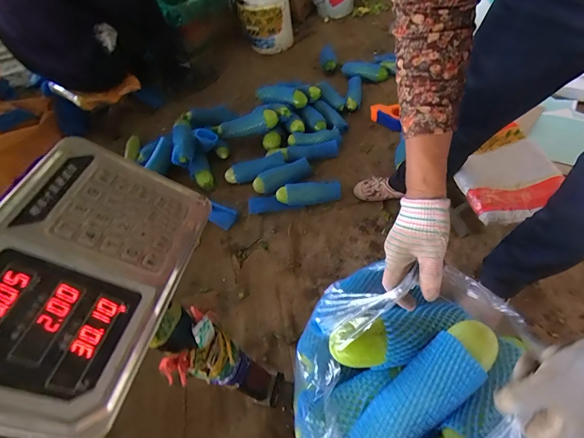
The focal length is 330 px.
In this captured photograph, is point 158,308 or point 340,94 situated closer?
point 158,308

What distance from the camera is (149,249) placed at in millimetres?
354

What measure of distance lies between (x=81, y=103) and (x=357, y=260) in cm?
83.6

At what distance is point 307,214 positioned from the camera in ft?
3.340

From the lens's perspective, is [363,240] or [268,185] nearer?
[363,240]

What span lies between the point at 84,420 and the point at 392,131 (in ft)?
3.631

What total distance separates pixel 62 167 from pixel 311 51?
4.563 feet

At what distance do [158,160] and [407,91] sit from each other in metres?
0.803

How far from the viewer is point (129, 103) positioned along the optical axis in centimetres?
103.7

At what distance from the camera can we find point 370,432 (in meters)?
0.393

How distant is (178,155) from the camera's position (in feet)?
3.296

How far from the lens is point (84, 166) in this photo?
13.84 inches

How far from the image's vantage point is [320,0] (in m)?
1.514

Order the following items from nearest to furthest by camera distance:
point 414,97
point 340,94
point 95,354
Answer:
point 95,354
point 414,97
point 340,94

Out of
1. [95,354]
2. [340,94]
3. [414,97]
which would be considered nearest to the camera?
[95,354]

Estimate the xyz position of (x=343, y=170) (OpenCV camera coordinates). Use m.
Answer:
(0.171, -0.156, 1.073)

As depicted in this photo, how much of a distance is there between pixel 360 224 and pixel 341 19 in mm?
1095

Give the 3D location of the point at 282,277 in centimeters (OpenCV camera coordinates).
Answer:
(-2.1, 16.0, 92.5)

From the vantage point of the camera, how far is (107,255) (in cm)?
33.7

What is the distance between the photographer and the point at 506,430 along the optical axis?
0.301m

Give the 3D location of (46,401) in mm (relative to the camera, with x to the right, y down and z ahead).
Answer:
(-185, 140, 278)

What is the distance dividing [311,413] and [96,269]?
0.312 m

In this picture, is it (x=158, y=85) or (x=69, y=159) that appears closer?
(x=69, y=159)
